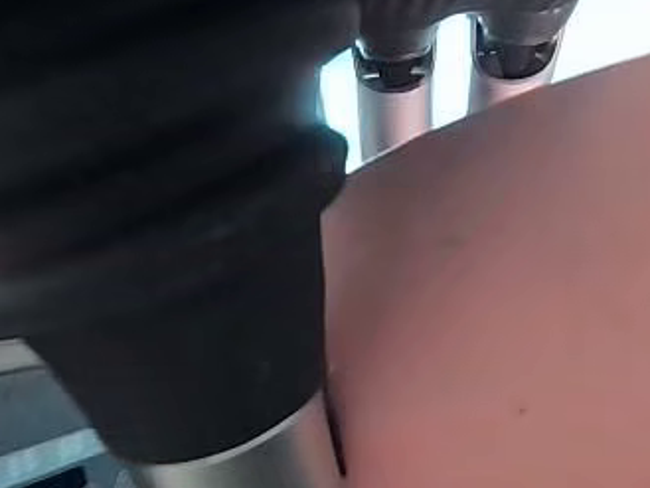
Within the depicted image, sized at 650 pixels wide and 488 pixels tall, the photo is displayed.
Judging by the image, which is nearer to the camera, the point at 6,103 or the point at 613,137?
the point at 6,103

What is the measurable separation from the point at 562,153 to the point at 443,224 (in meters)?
0.016

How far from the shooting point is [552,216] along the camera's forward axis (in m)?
0.073

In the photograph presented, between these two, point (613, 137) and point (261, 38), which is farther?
point (613, 137)

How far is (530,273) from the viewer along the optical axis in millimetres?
72

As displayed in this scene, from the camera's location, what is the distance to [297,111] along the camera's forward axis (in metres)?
0.056

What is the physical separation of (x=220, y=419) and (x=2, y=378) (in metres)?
0.191

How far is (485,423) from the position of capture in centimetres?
7.0

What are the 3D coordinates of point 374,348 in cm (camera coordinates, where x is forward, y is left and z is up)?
(7.8, -0.7, -1.4)

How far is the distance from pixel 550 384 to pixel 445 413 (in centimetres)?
1.3

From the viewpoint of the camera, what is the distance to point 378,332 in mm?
78

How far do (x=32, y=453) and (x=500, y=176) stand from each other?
218 mm

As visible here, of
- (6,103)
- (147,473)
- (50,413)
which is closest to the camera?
(6,103)

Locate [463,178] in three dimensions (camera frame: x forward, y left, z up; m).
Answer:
(0.079, -0.018, 0.008)

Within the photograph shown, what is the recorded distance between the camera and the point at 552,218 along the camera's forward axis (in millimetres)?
73

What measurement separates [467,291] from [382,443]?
22 mm

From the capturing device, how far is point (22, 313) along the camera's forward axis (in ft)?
0.169

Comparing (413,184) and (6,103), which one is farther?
(413,184)

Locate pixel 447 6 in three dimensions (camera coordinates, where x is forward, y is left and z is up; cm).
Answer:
(10.0, -1.9, 3.7)

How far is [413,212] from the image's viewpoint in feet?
0.264

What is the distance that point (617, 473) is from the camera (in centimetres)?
6.3

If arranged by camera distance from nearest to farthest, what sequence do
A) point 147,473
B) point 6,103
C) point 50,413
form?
1. point 6,103
2. point 147,473
3. point 50,413
